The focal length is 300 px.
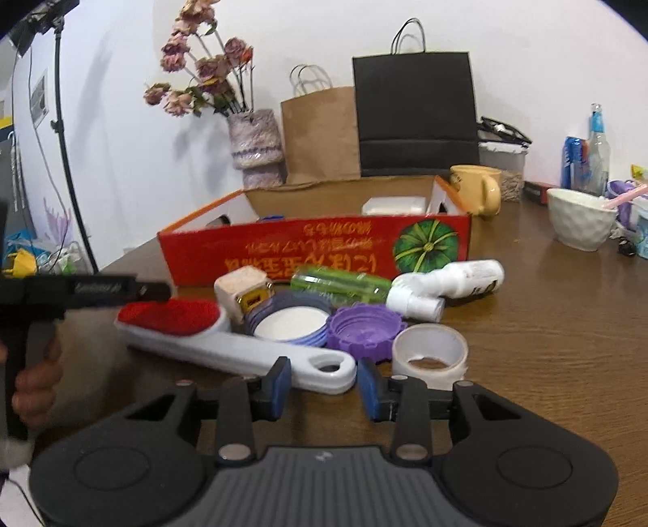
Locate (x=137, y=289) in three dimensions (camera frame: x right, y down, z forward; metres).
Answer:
(-0.129, -0.002, 0.178)

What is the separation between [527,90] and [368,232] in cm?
63.4

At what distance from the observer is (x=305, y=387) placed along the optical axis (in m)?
0.175

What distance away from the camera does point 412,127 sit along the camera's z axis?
525 millimetres

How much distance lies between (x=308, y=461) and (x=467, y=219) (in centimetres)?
23.1

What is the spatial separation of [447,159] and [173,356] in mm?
577

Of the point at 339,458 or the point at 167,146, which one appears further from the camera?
the point at 167,146

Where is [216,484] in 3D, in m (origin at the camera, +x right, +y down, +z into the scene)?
(-0.020, 0.035, 0.045)

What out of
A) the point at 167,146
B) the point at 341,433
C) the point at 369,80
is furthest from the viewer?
the point at 167,146

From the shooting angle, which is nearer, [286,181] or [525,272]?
[525,272]

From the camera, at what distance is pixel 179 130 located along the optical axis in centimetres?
81.6

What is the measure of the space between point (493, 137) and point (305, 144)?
0.429 meters

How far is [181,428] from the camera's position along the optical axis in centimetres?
6.6

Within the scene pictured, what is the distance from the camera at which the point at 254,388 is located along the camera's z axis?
9.8 cm

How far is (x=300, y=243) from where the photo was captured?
0.881ft

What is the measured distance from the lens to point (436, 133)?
0.511m

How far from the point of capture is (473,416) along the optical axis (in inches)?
2.68

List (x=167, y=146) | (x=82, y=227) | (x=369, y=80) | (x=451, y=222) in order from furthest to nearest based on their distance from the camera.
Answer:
(x=167, y=146)
(x=82, y=227)
(x=369, y=80)
(x=451, y=222)

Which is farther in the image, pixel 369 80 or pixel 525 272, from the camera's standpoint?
pixel 369 80

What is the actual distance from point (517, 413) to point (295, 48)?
0.850 meters

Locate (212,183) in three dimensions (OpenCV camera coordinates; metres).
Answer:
(-0.367, -0.352, 0.881)

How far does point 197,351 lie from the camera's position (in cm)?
19.6

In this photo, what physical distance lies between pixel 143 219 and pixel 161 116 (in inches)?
17.79
